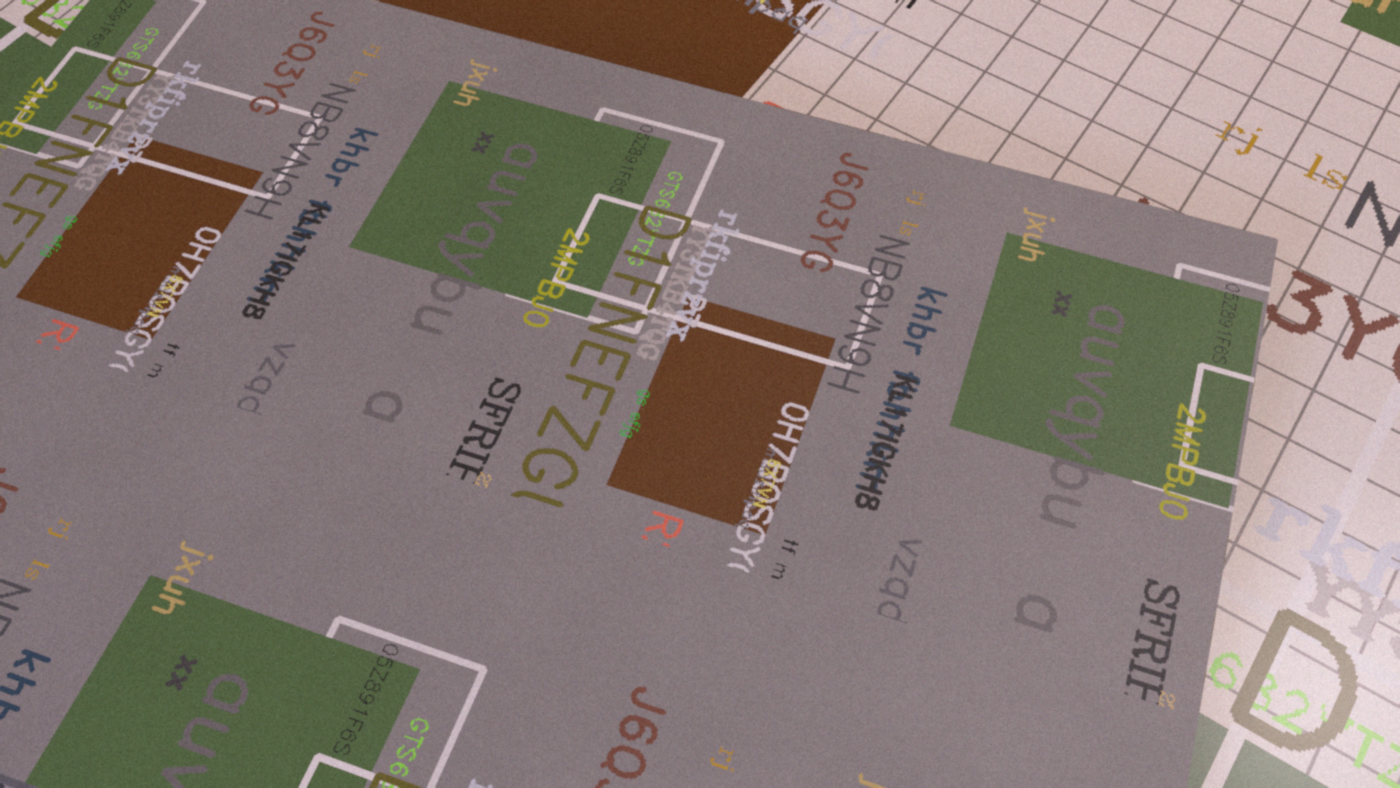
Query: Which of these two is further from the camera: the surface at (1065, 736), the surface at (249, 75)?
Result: surface at (249, 75)
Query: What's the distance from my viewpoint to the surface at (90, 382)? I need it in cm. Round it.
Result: 21
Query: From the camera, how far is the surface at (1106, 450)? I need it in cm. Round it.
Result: 21
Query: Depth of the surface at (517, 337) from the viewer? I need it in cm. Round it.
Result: 22
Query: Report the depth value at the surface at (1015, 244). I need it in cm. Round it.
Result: 23
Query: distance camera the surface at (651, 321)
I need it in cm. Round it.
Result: 22
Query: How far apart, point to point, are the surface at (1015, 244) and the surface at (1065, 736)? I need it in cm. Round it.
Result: 8
